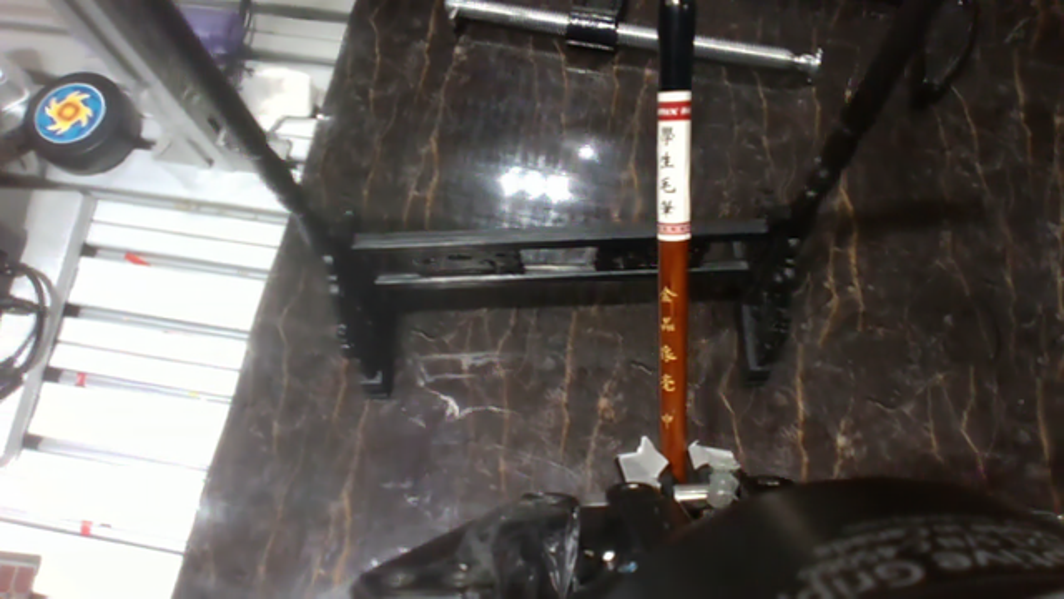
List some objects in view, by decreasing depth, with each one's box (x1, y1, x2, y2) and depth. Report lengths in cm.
- black cable: [0, 263, 50, 401], 49.4 cm
- black metal frame: [146, 0, 944, 398], 43.3 cm

